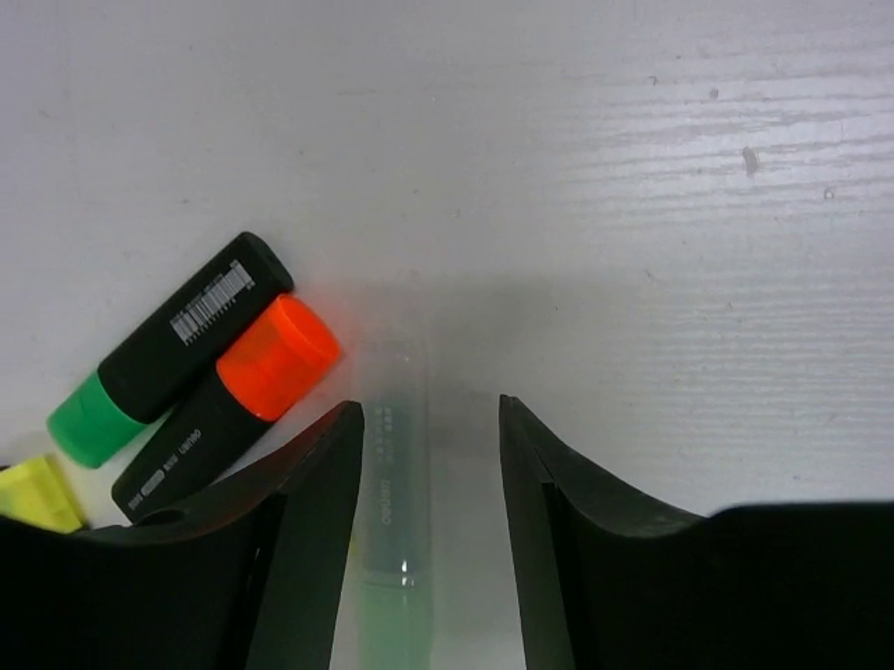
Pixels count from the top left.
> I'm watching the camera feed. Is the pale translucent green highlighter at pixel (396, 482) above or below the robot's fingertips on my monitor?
Below
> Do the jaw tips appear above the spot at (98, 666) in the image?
Yep
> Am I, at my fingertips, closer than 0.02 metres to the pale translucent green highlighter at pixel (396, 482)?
Nope
